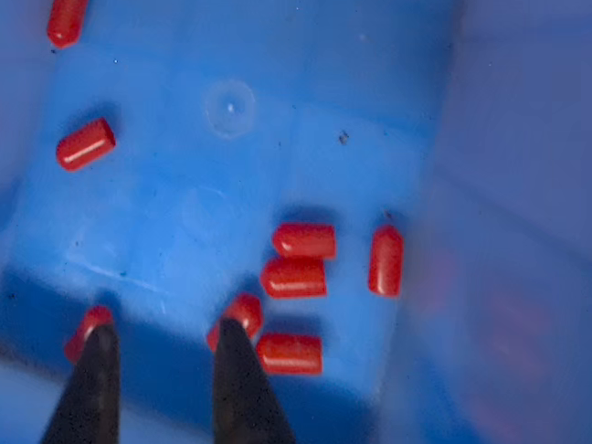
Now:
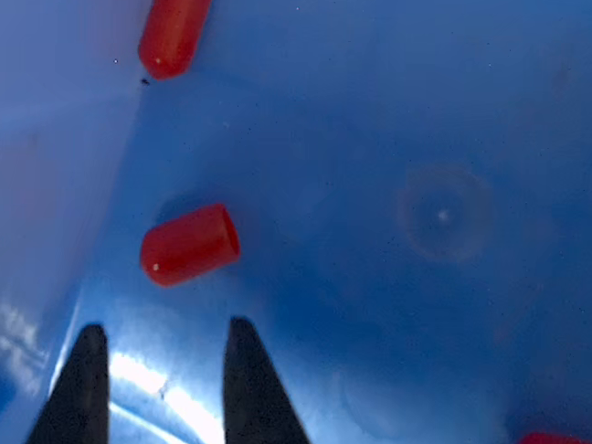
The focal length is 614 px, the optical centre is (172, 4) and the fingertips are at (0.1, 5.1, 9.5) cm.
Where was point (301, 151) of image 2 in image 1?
[148, 80]
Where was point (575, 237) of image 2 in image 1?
[301, 112]
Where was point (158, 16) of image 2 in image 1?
[57, 9]
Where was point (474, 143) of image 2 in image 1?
[244, 65]
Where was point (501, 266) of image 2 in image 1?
[263, 133]
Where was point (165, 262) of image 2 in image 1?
[72, 156]
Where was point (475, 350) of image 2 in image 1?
[252, 183]
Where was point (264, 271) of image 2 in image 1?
[131, 154]
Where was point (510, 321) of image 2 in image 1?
[270, 163]
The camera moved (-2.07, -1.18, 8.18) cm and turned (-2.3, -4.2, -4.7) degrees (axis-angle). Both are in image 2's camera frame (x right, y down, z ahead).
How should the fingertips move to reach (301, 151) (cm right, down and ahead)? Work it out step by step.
Match in image 1: (148, 80)
Lens distortion: small
Corrected for the turn = (148, 80) rotated by (2.3, 4.2, 4.7) degrees = (188, 55)
Parallax in x = 188 − 301 = -113 px
Pixels from centre = 188 − 172 = 16 px
Depth = (focal length × move right − pixels from centre × move ahead) / parallax = (614 × (-2.07) − 16 × 8.18) / (-113) = (-1270.98 − 130.88) / (-113) = -1401.86 / (-113) = 12.4 cm
Right of the camera ≈ 2.6 cm
Down from the camera ≈ 2.8 cm
From the fingertips = (right, down, depth) − fingertips = (2.6, 2.8, 12.4) − (0.1, 5.1, 9.5) = (2.5, -2.3, 2.9) cm
Between the fingers? no
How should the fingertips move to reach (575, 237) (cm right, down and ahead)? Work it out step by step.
Match in image 1: (301, 112)
Lens distortion: small
Corrected for the turn = (301, 112) rotated by (2.3, 4.2, 4.7) degrees = (339, 101)
Parallax in x = 339 − 575 = -236 px
Pixels from centre = 339 − 172 = 167 px
Depth = (focal length × move right − pixels from centre × move ahead) / parallax = (614 × (-2.07) − 167 × 8.18) / (-236) = (-1270.98 − 1366.06) / (-236) = -2637.04 / (-236) = 11.2 cm
Right of the camera ≈ 7.4 cm
Down from the camera ≈ 4.0 cm
From the fingertips = (right, down, depth) − fingertips = (7.4, 4.0, 11.2) − (0.1, 5.1, 9.5) = (7.3, -1.1, 1.7) cm
Between the fingers? no
